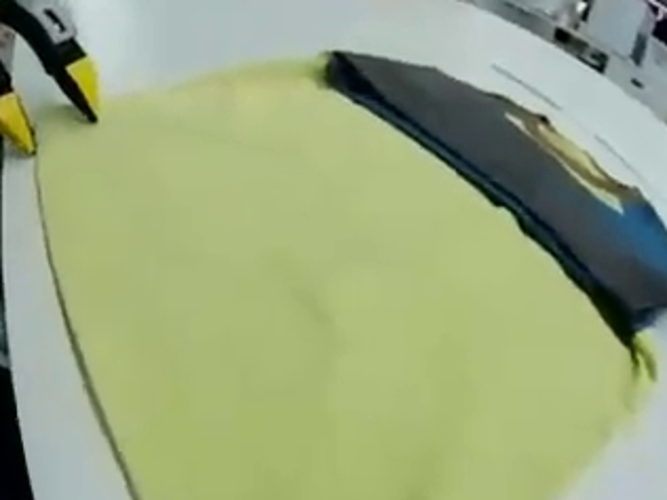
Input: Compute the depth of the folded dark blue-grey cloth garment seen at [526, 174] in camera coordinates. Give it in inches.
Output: 11.8
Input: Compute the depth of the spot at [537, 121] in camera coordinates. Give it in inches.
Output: 16.0
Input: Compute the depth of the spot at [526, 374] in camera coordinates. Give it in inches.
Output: 6.8
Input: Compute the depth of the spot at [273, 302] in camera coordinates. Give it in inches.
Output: 6.8
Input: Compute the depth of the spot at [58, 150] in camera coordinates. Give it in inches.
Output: 9.5
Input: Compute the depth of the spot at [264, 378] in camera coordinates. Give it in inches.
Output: 5.8
